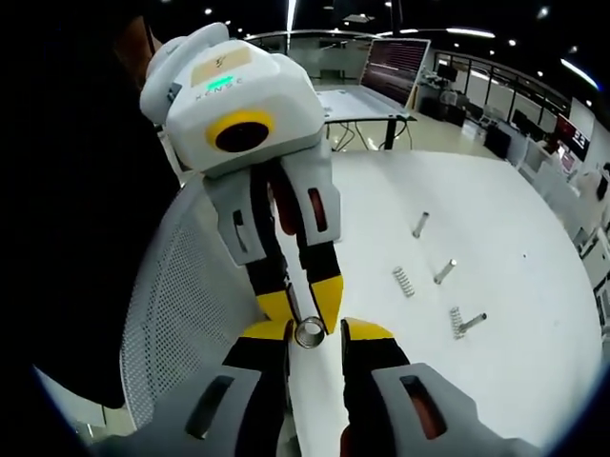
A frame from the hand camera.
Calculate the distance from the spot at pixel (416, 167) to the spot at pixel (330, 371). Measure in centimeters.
56.7 cm
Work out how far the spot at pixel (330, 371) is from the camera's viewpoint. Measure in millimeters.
211 mm
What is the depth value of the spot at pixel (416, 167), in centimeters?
52.5 cm
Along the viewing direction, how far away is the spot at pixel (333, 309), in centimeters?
12.5 cm
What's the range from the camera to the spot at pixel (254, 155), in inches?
3.8 in
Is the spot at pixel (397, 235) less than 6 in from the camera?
nope
